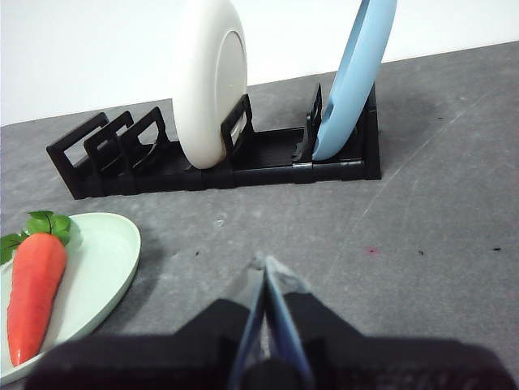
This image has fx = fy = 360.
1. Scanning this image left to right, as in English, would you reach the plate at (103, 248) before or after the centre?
before
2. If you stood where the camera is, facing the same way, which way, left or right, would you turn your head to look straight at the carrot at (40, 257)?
left
